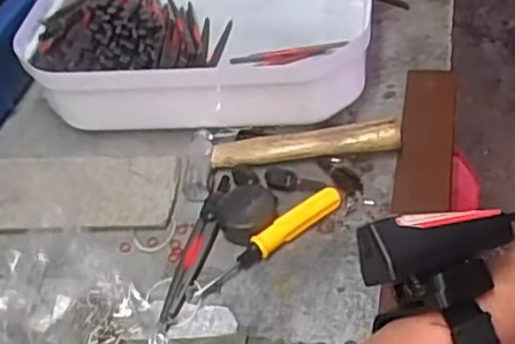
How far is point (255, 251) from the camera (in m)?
0.450
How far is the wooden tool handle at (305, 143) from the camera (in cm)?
50.9
